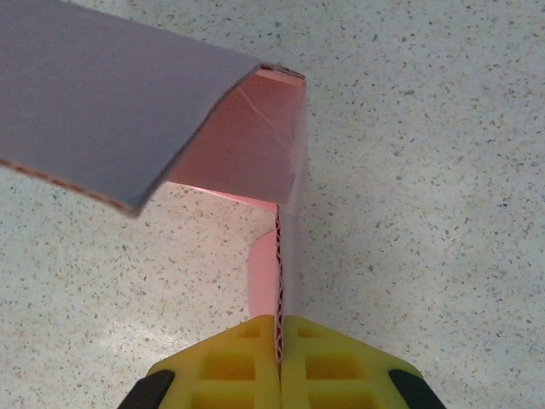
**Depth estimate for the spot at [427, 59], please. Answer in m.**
The camera is 0.239 metres from the spot at [427, 59].

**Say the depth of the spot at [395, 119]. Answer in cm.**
Around 24.2 centimetres.

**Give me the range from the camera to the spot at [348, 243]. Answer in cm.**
Somewhere near 24.6 centimetres.

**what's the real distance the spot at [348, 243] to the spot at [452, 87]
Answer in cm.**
Approximately 13.2 centimetres.

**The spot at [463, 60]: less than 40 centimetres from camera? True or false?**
True.

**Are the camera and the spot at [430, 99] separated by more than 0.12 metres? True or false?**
True.

